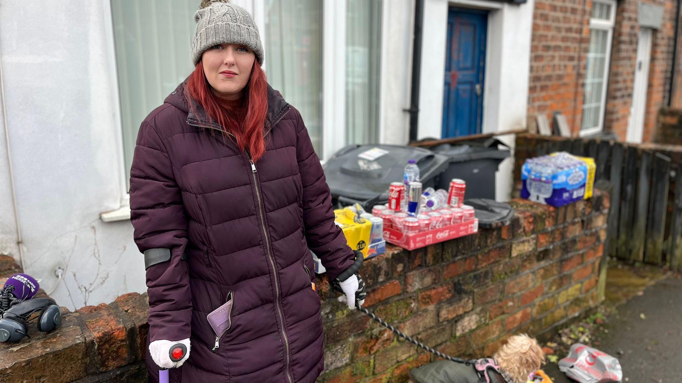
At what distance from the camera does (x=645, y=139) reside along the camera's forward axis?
1009cm

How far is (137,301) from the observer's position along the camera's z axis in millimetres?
2279

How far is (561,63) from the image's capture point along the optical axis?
7105mm

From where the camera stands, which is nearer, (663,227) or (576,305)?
(576,305)

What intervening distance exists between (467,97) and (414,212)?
377cm

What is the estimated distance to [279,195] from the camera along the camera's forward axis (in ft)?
6.27

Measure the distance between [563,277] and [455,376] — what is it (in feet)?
5.44

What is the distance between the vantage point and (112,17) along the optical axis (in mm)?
3449

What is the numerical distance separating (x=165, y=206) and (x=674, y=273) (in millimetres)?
5444

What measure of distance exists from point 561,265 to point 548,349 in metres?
0.62

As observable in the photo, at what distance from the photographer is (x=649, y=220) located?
5.59m

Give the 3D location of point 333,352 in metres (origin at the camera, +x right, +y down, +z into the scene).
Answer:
(-0.04, 0.80, 2.64)

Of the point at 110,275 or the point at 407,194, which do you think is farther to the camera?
the point at 110,275

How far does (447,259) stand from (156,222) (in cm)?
185

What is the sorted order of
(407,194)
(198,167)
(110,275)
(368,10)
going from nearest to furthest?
(198,167)
(407,194)
(110,275)
(368,10)

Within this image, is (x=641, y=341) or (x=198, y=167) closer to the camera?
(x=198, y=167)

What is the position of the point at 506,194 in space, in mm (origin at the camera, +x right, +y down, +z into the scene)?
(2066, 35, 6641)

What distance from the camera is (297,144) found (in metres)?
2.09

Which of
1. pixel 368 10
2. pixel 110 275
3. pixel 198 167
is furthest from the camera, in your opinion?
pixel 368 10

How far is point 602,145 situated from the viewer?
5793 mm

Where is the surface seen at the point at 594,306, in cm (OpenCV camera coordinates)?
(210, 95, 440)

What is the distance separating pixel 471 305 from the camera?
3.30 metres

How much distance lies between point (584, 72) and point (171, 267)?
759cm
